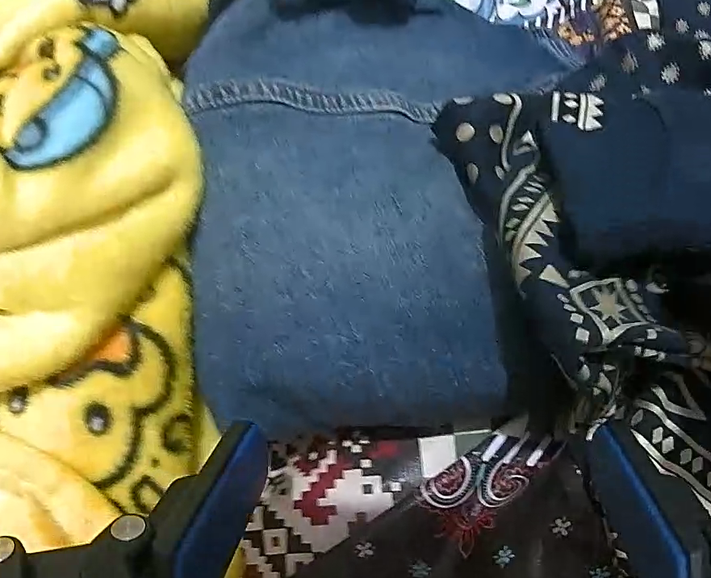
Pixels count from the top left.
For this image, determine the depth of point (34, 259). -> About 136 mm.
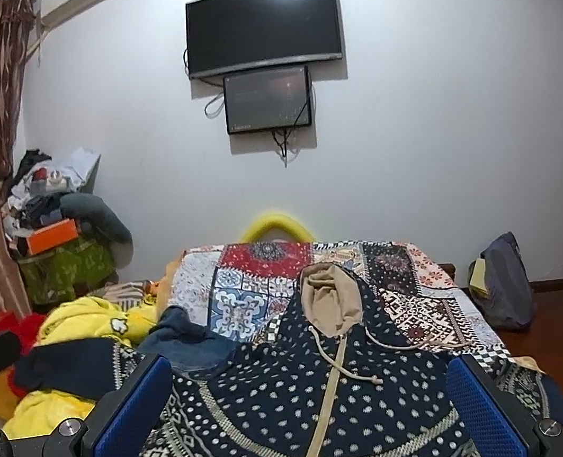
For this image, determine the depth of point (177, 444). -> About 352 mm.
